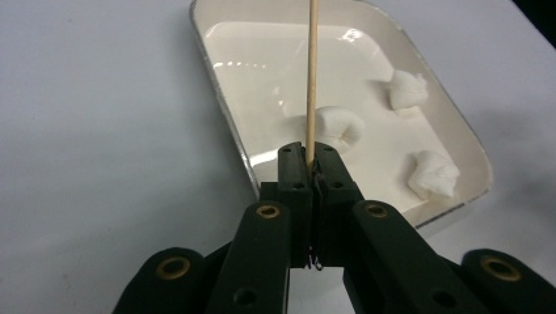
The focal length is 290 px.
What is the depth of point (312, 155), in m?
0.095
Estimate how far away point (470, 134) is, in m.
0.175
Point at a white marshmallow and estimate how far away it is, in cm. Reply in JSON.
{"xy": [433, 179], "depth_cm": 14.5}
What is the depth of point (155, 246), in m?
0.102
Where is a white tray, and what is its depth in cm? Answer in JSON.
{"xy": [252, 30], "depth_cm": 17.1}
